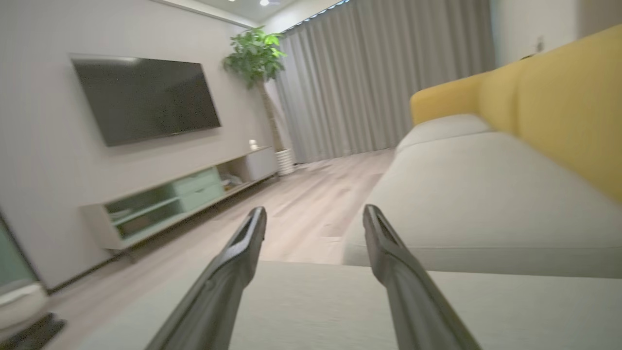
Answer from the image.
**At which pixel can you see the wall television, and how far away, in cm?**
x=146, y=97, 209 cm

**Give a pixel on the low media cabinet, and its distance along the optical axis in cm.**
x=184, y=199, 206 cm

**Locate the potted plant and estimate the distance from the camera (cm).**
x=255, y=53, 291 cm

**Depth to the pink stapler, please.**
I can't answer that: there isn't a pink stapler in the photo.

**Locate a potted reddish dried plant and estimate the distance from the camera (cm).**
This photo doesn't show any potted reddish dried plant.

